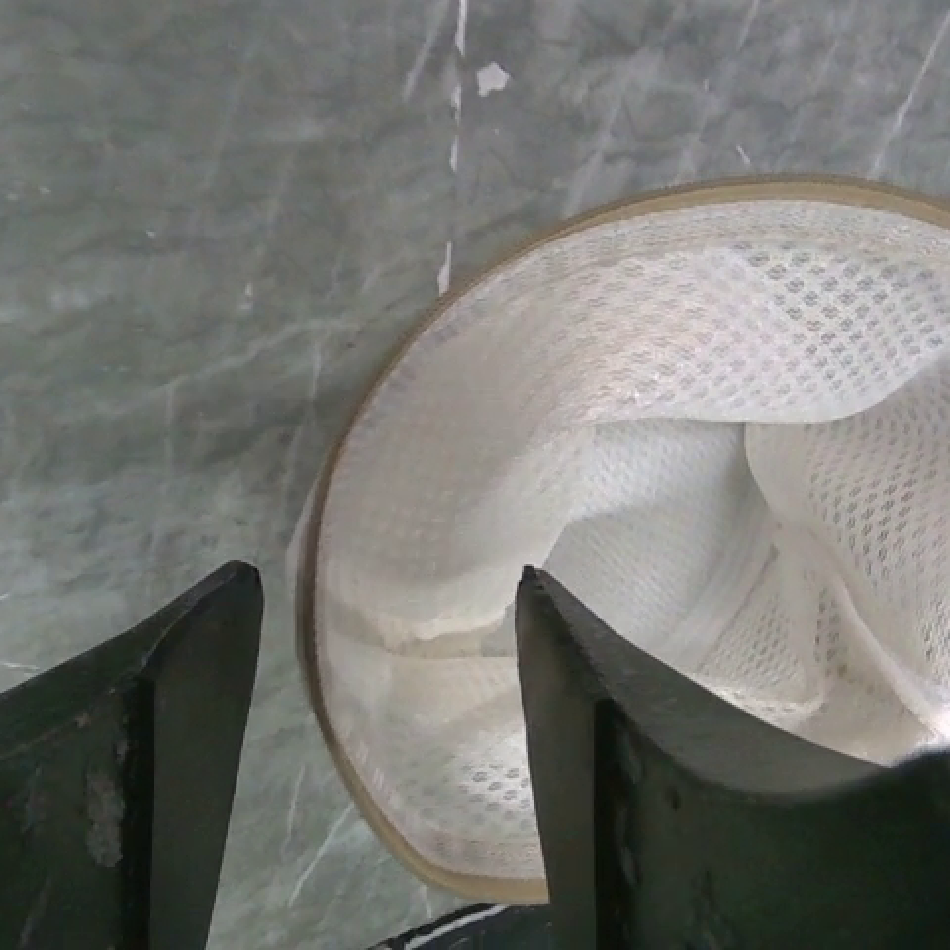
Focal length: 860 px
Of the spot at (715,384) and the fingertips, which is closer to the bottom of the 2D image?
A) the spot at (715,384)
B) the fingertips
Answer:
B
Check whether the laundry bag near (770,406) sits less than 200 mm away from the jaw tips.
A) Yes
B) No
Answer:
A
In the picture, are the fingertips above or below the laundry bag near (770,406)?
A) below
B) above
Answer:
A
